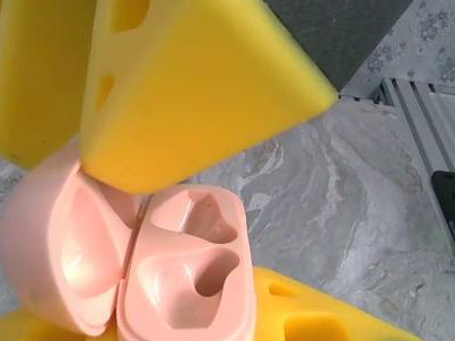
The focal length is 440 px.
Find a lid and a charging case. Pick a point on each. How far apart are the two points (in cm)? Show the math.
Lid: pixel (67, 250), depth ≈ 6.2 cm
Charging case: pixel (180, 300), depth ≈ 7.0 cm
Gap across the image ≈ 1.9 cm
Depth gap = 7.0 − 6.2 = 0.8 cm
Distance = √(gap across the image² + depth gap²) = √(1.9² + 0.8²) = 2.1 cm
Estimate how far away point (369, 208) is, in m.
0.497
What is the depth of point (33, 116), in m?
0.111
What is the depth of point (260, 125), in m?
0.071
